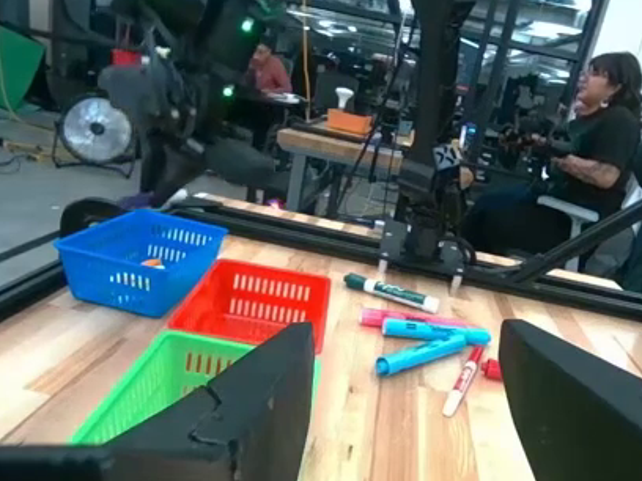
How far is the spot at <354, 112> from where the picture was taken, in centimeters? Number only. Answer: 216.9
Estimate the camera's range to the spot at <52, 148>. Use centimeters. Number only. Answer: 416.6
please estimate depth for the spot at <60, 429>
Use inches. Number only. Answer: 13.4
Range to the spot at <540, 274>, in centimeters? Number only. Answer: 71.5
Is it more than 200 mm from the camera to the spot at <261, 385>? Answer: No
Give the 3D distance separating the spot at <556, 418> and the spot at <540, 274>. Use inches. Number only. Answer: 27.4
